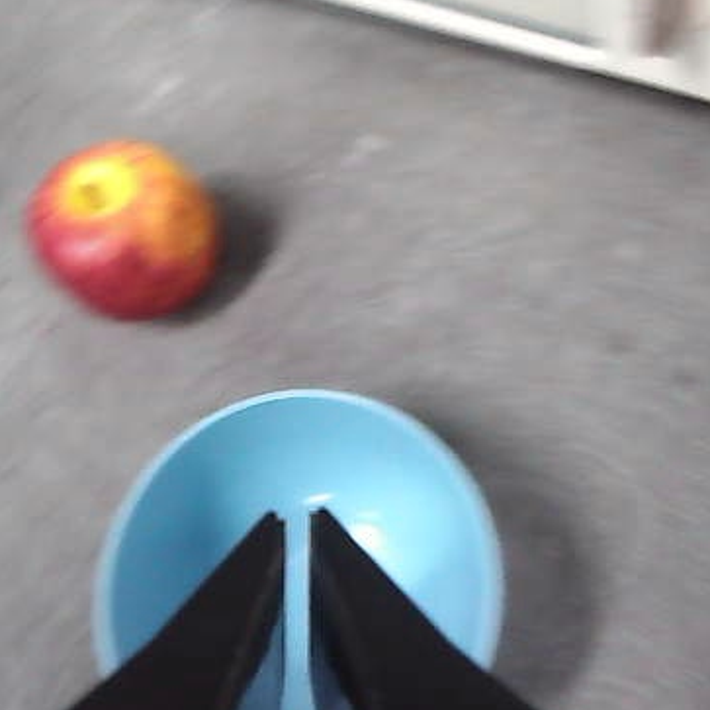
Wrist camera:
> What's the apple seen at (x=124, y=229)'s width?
Around 7.9 cm across.
